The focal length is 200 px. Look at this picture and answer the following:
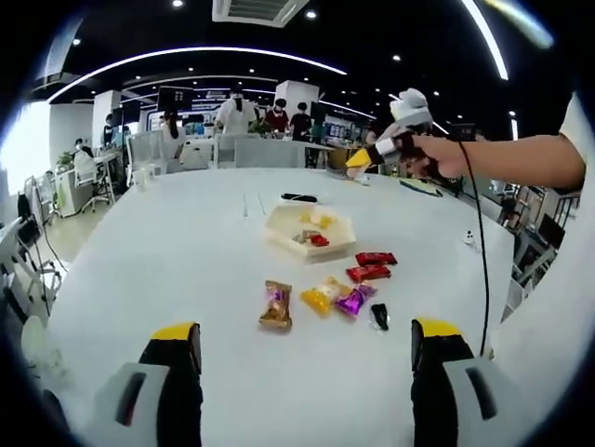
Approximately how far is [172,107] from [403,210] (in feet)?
9.375

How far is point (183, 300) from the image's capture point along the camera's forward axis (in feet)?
0.803

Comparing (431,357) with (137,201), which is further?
(137,201)

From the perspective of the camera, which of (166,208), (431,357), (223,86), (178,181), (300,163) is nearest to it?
(431,357)

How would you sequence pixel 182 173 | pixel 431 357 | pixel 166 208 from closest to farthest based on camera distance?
pixel 431 357 → pixel 166 208 → pixel 182 173

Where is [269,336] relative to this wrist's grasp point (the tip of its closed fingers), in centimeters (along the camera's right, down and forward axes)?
(-4.1, 8.5, 10.1)

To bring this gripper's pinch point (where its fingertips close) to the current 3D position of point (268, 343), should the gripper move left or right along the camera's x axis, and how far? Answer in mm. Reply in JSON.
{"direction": "left", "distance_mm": 41}

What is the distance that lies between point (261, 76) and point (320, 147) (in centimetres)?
341.9

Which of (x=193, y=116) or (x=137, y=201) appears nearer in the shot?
(x=137, y=201)

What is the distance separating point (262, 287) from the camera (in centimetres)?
30.3

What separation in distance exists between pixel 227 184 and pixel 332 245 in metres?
0.535

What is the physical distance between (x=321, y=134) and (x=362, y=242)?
4.042 meters

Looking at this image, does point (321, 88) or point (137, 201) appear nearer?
point (137, 201)

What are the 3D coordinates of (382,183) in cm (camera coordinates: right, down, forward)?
(50.9, -30.1, 115.5)

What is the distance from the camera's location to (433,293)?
32.4 centimetres

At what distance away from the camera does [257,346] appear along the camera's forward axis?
0.209m

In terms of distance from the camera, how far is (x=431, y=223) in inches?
27.01

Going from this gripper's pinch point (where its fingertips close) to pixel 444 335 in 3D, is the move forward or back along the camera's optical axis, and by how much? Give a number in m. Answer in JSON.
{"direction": "back", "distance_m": 0.053}

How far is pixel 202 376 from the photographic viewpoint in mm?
156

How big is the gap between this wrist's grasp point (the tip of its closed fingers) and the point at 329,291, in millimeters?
175

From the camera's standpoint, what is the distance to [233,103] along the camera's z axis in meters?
1.974

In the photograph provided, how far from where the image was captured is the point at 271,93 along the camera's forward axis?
208.64 inches

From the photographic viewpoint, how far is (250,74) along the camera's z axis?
159.72 inches

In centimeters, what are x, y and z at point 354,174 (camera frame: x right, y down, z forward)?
(9.9, -10.8, 35.5)

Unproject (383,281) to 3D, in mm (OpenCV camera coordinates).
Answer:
(156, 97, 349)

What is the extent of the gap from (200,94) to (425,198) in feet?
22.069

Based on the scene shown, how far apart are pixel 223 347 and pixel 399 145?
1.298 ft
